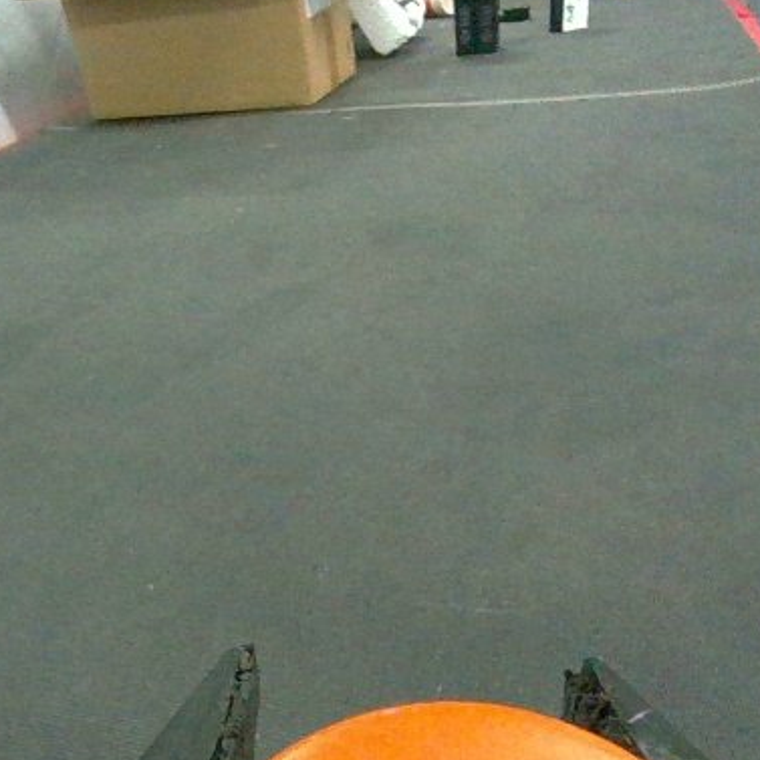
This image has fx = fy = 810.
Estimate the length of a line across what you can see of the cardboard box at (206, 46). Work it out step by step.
True size ≈ 50.4 cm
Opposite edges: (77, 46), (351, 46)
Size in the image = 351 − 77 = 274 px
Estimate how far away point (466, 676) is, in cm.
35.9
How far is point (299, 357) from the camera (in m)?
0.64
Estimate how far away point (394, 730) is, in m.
0.07
